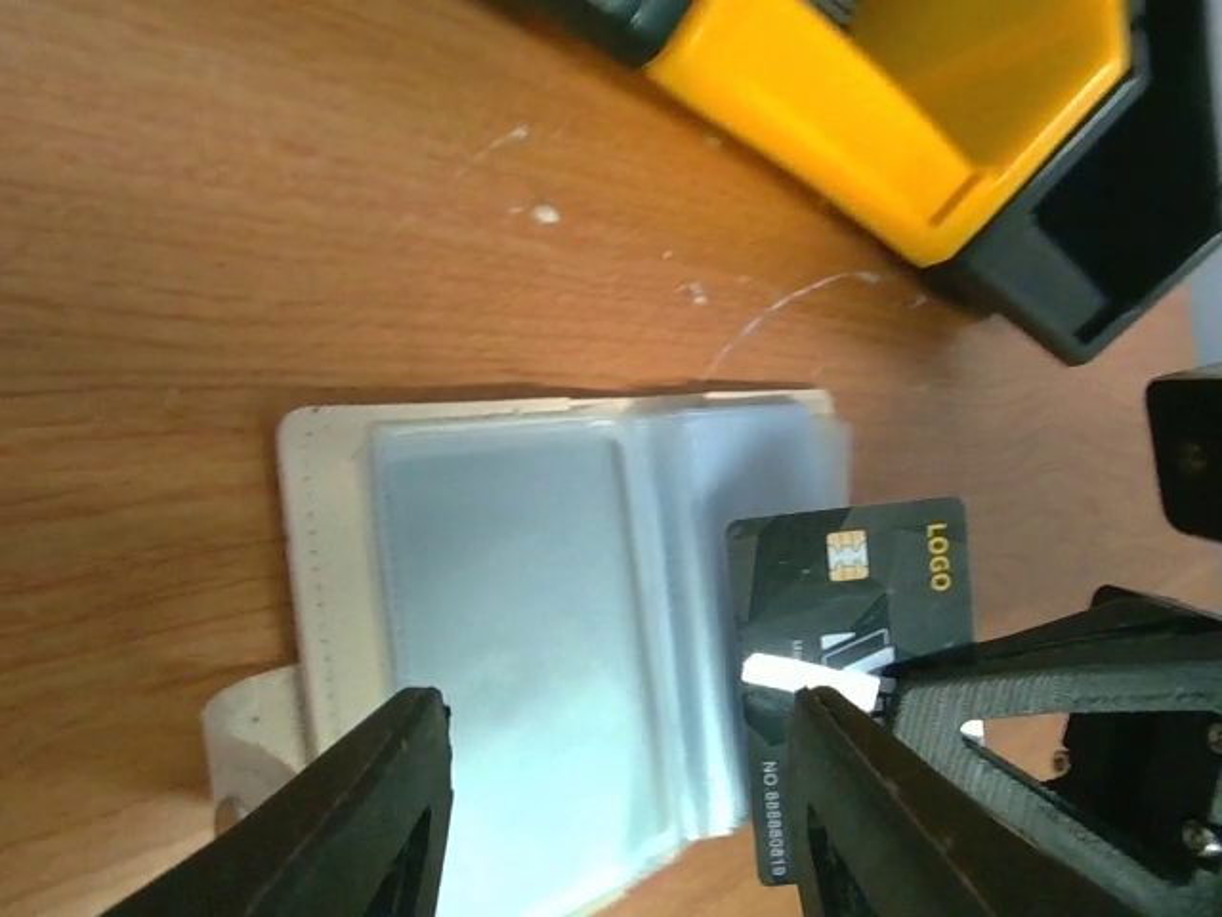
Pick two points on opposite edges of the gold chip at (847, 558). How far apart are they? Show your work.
Physical span ~ 1.1 cm
Opposite edges: (845, 529), (850, 579)
Apparent span = sqrt((850 - 845)**2 + (579 - 529)**2) = 50 px
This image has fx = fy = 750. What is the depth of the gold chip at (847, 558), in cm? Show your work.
Distance from the camera = focal length * physical span / apparent span = 750 * 1.1 / 50 = 16.5 cm
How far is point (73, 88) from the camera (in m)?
0.109
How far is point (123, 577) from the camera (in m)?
0.108
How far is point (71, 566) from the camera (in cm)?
10.4
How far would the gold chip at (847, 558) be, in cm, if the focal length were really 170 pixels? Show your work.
Distance from the camera = focal length * physical span / apparent span = 170 * 1.1 / 50 = 3.7 cm
